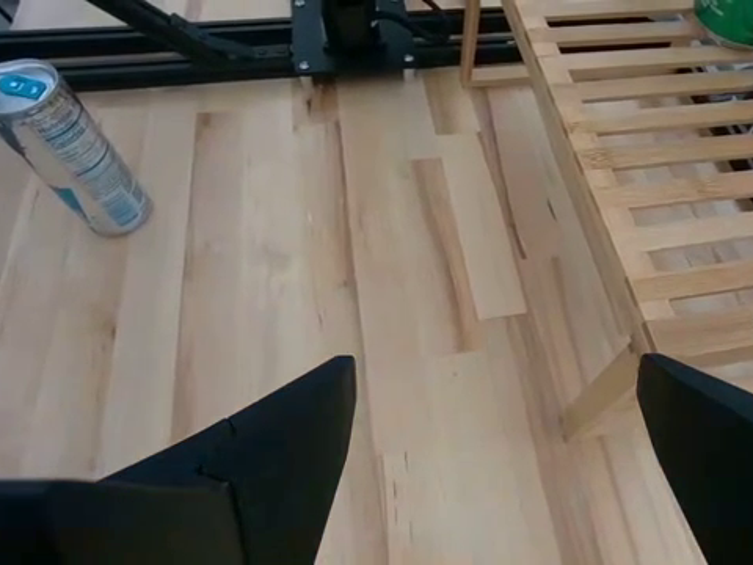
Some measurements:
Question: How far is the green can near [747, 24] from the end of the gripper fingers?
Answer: 12.5 inches

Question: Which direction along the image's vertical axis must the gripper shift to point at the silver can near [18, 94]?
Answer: up

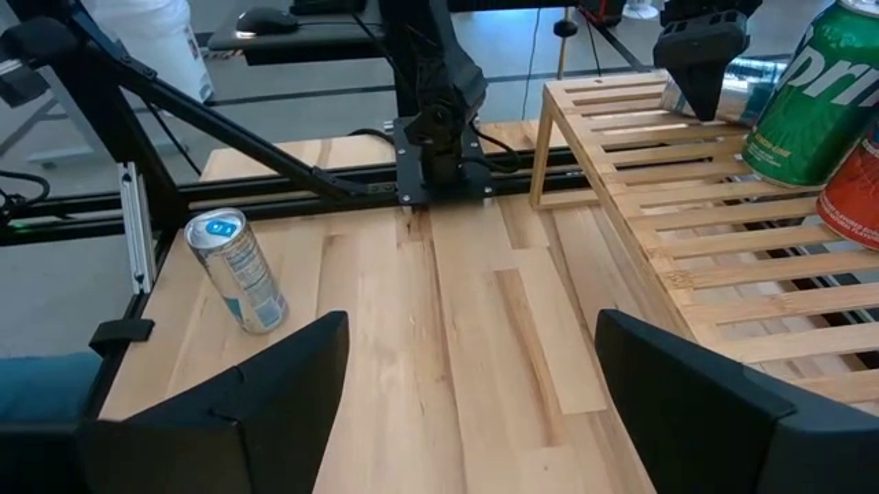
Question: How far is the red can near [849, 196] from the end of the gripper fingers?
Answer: 12.5 inches

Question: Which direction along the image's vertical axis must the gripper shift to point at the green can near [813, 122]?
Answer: up

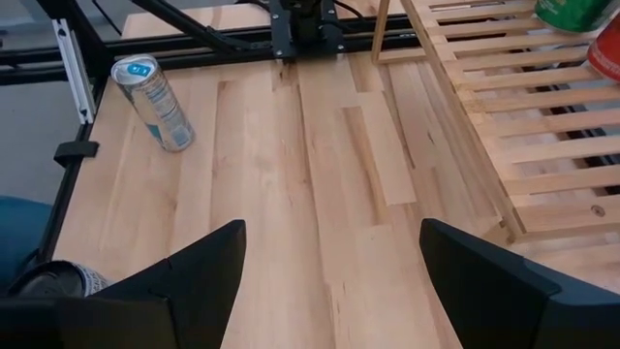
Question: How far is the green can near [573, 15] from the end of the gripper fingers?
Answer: 13.8 inches

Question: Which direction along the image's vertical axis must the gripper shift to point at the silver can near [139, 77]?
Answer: up

